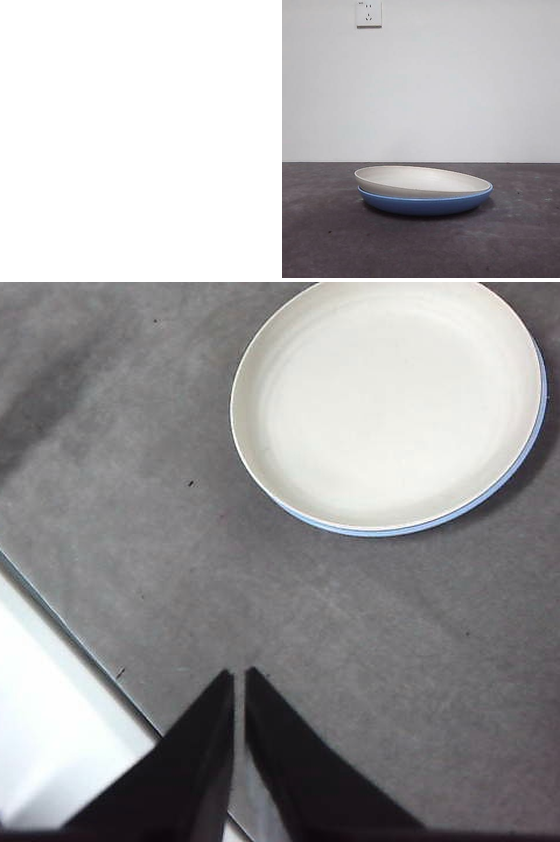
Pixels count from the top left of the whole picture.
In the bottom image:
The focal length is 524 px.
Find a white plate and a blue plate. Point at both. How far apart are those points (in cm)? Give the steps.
White plate: pixel (388, 399), depth ≈ 37.8 cm
Blue plate: pixel (539, 393), depth ≈ 32.3 cm
Offset in the image plane ≈ 7.7 cm
Depth offset = 37.8 - 32.3 = 5.5 cm
Distance = √(offset in the image plane² + depth offset²) = √(7.7² + 5.5²) = 9.5 cm
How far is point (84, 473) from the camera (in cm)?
46.2
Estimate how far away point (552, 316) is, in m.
0.366
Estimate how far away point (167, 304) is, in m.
0.493
